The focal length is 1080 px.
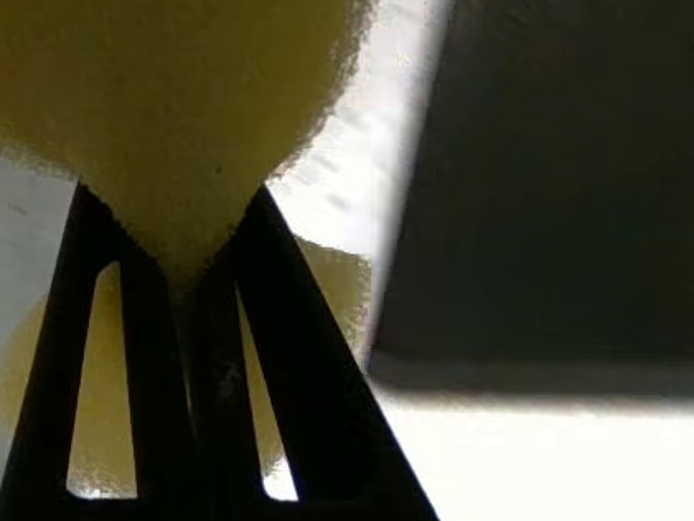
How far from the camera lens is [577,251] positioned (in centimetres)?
33.1

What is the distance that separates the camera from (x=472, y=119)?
13.95 inches

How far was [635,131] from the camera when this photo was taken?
36.2 centimetres

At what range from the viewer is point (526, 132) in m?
0.354

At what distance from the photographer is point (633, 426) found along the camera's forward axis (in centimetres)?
31.8

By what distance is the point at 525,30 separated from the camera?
0.381 metres
